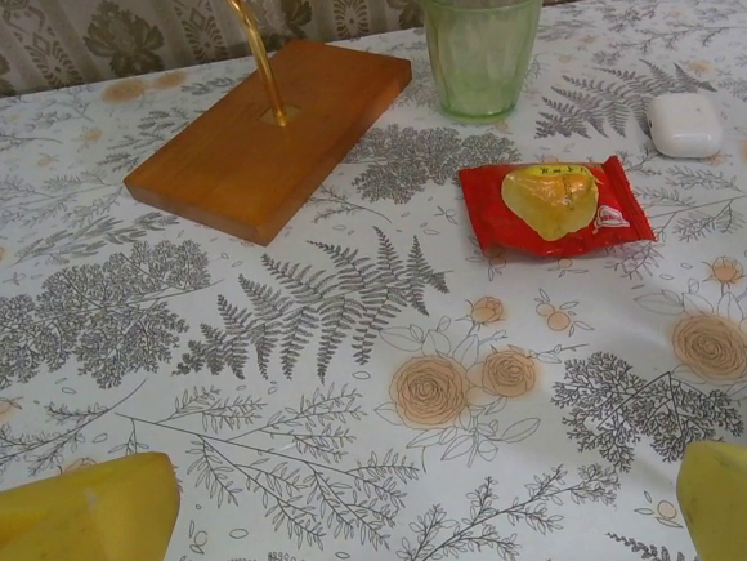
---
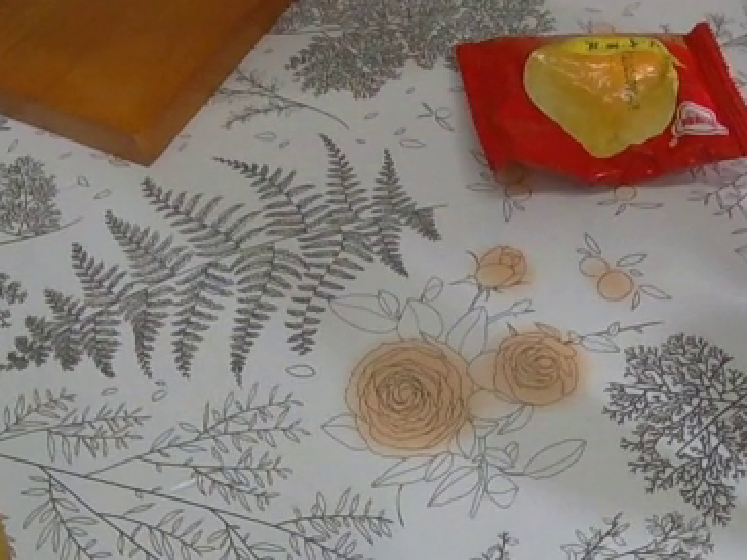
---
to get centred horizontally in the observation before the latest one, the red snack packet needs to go left.
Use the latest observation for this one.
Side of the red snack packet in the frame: right.
